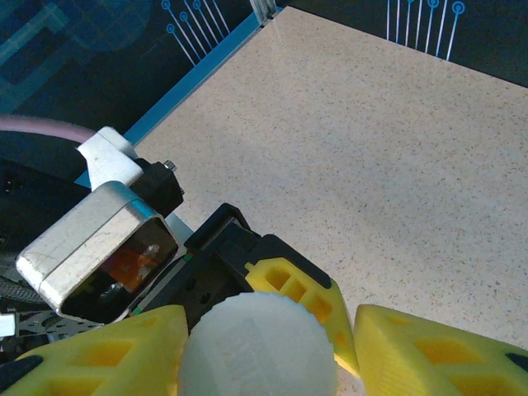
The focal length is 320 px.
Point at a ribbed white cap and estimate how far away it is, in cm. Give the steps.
Pixel: (257, 351)
Opposite edges: (186, 344), (330, 344)
Apparent span = 330 - 186 = 144 px
Actual span ≈ 3.5 cm
Depth = focal length · actual span / apparent span = 320 · 3.5 / 144 = 7.8 cm
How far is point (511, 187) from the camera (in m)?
0.39
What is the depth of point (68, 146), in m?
0.64
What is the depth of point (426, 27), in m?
0.48
